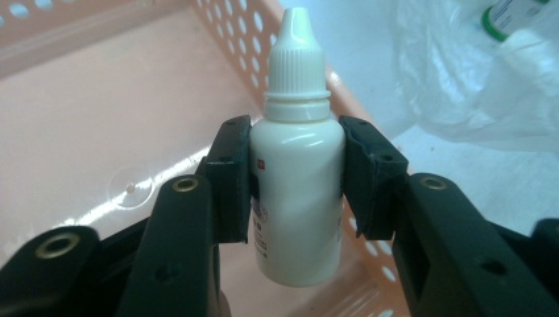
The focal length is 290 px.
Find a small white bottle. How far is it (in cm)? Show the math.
Position in the image: (297, 141)
Edge pixels: (251, 147), (343, 147)
Apparent size = 343 − 251 = 92 px
True size ≈ 2.6 cm
Depth = focal length × true size / apparent size = 290 × 2.6 / 92 = 8.2 cm
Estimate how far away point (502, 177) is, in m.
0.196
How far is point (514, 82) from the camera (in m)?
0.220
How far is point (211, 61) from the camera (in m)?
0.204
